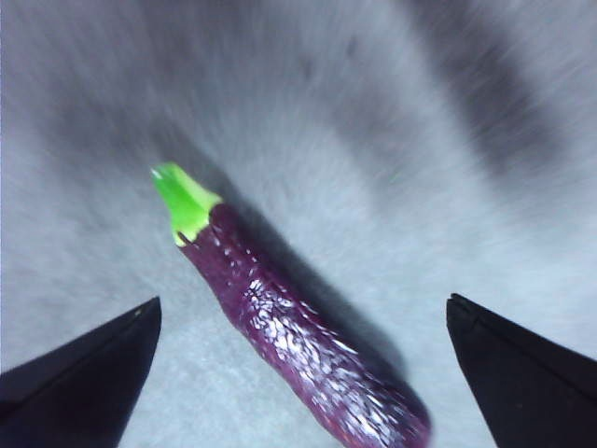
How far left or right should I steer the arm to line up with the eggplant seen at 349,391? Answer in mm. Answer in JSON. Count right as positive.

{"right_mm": 20}

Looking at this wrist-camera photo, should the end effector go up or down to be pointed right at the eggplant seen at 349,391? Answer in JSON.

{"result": "down"}

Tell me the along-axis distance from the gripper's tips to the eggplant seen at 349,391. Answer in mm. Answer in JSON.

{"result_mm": 37}

